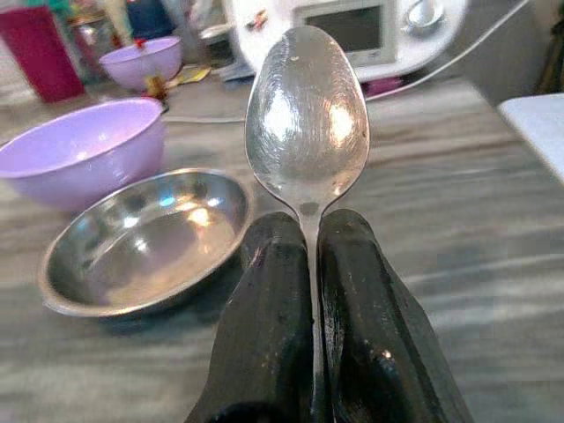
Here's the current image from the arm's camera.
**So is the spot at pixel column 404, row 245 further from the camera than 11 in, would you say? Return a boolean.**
False

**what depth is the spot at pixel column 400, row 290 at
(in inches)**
2.6 in

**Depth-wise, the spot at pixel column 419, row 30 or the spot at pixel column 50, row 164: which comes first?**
The spot at pixel column 50, row 164

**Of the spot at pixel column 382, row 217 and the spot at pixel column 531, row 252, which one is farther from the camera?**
The spot at pixel column 382, row 217

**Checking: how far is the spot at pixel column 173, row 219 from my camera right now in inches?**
10.2 in

